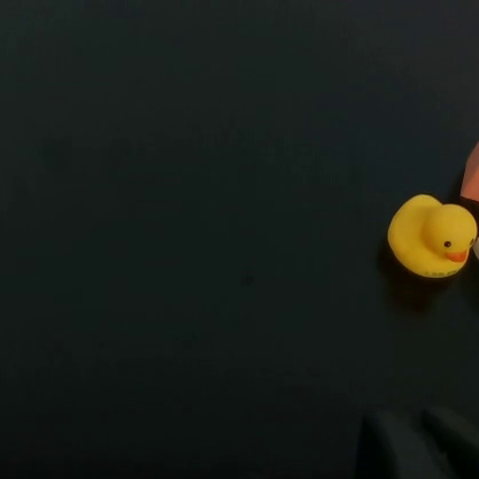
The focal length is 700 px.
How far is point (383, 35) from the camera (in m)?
0.61
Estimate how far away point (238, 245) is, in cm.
46.9
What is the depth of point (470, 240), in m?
0.45
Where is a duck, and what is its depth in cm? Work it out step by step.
Pixel: (433, 234)
Edges: (391, 224), (469, 250)
Size in the image = √((469 - 391)² + (250 - 224)²) = 82 px
True size ≈ 5.1 cm
Depth = focal length × true size / size in the image = 700 × 5.1 / 82 = 43.5 cm
